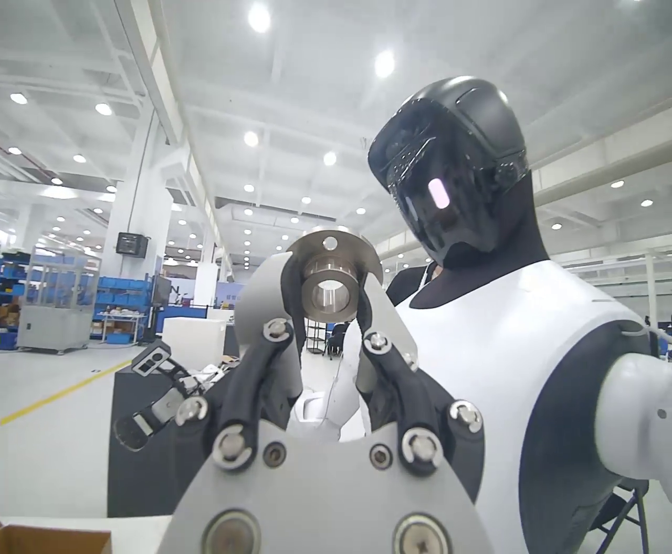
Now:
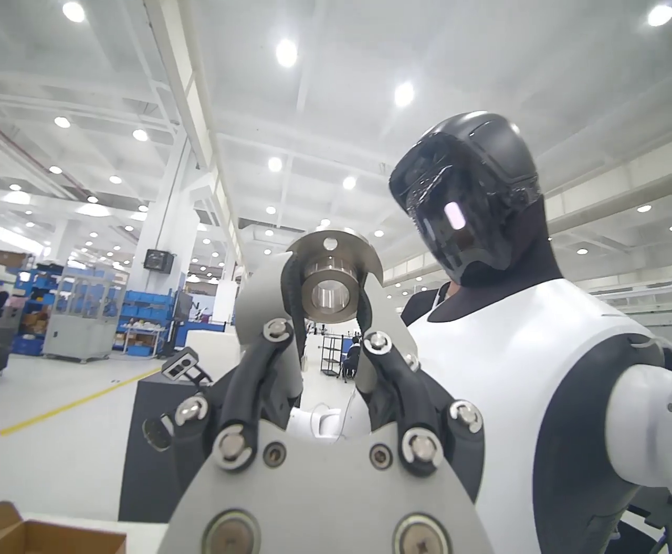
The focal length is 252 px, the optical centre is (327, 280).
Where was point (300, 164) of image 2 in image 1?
[277, 139]
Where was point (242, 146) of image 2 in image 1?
[215, 119]
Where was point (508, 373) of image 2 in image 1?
[495, 364]
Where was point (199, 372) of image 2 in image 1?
[173, 366]
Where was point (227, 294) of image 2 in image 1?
[208, 277]
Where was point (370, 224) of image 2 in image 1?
[352, 202]
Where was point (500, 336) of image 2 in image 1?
[487, 323]
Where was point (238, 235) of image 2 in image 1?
[216, 215]
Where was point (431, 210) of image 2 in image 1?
[413, 187]
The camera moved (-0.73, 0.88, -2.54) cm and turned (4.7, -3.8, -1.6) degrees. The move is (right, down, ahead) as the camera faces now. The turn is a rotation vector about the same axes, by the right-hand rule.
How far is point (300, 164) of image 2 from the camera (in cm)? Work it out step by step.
Match in image 1: (277, 139)
Lens distortion: small
Without the rotation = (277, 139) rotated by (-4.7, 3.8, 1.6) degrees = (299, 165)
Parallax in x = 299 - 300 = -1 px, too small to triangulate
Depth ≈ 542.8 cm
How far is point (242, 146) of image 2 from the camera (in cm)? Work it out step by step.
Match in image 1: (215, 119)
Lens distortion: small
Without the rotation = (215, 119) rotated by (-4.7, 3.8, 1.6) degrees = (243, 148)
Parallax in y = 148 - 146 = 2 px, too small to triangulate
Depth ≈ 510.8 cm
